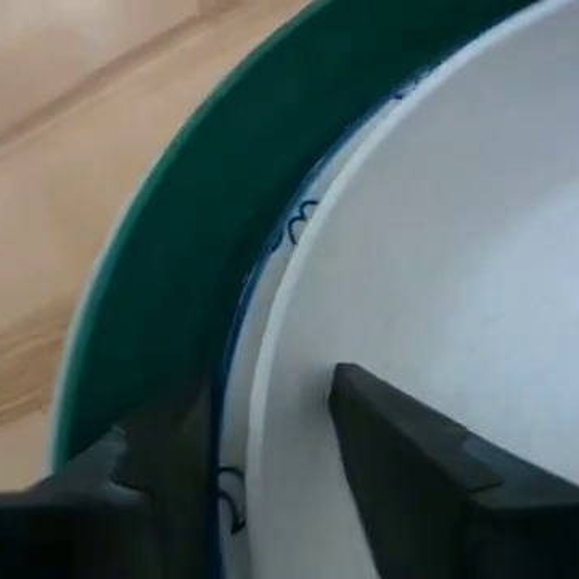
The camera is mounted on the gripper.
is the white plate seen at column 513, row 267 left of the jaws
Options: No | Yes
No
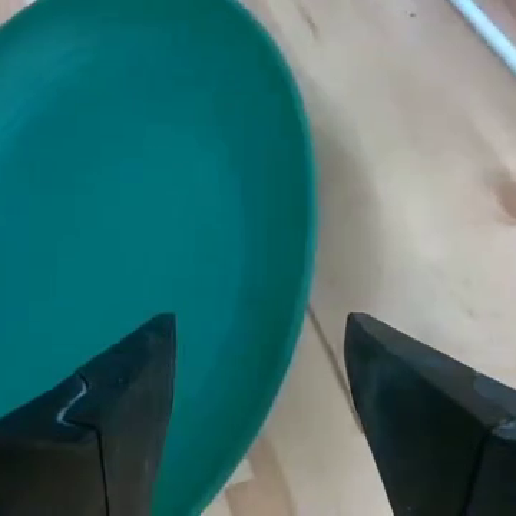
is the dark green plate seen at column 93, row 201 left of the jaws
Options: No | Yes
Yes
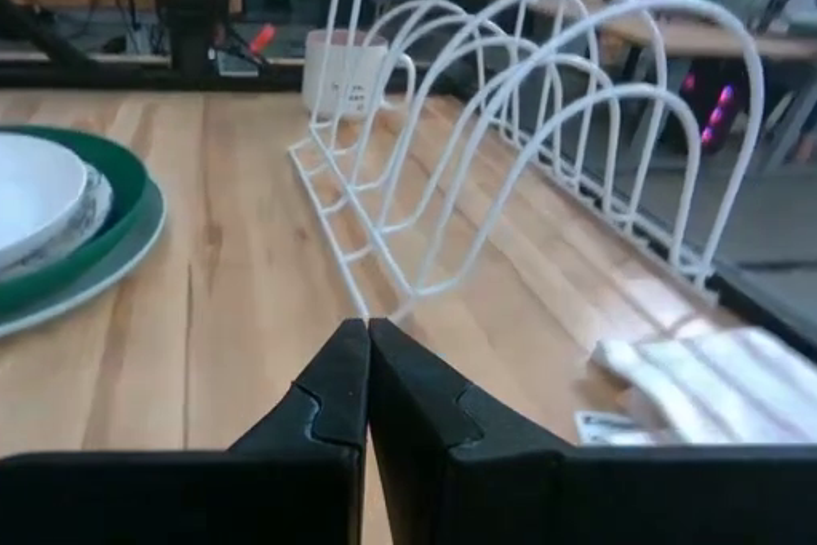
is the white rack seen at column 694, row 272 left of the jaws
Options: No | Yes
No
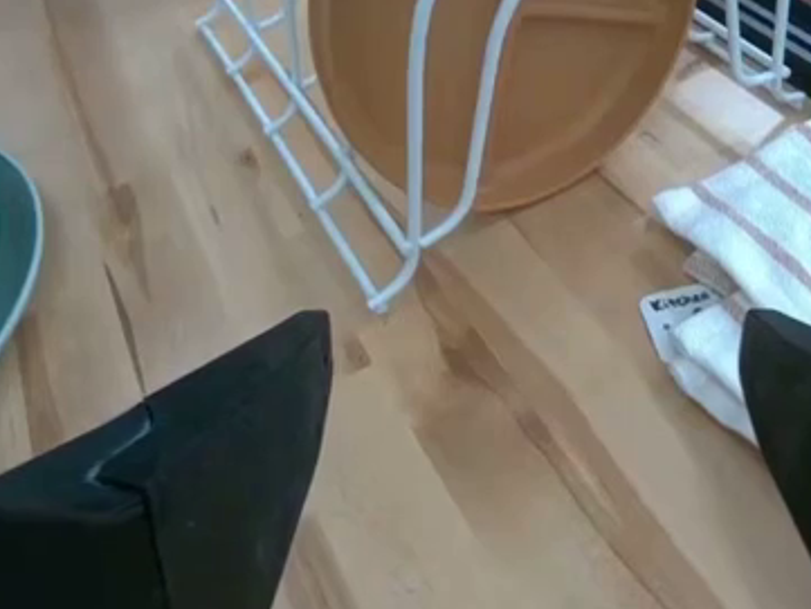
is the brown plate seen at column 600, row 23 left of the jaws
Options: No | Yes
No
